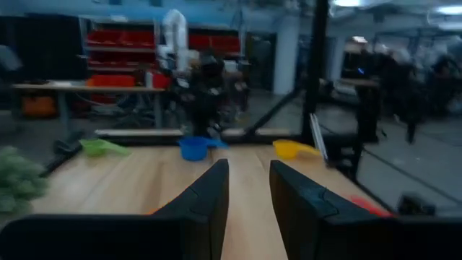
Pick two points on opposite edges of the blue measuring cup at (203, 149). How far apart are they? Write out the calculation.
Real span ~ 6.3 cm
Edges: (203, 137), (203, 158)
Apparent span = 158 - 137 = 21 px
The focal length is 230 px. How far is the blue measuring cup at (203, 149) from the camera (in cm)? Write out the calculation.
Depth = focal length * real span / apparent span = 230 * 6.3 / 21 = 69.0 cm
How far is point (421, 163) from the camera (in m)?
2.864
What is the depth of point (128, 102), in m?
3.594
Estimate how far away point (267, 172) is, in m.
0.603
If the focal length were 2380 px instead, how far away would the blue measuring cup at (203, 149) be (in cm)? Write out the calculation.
Depth = focal length * real span / apparent span = 2380 * 6.3 / 21 = 714.0 cm
